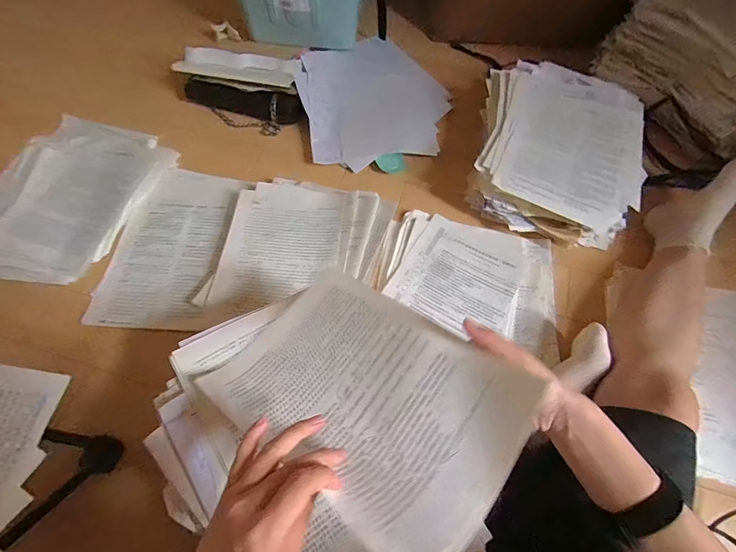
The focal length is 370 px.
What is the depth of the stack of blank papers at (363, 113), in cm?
81.3
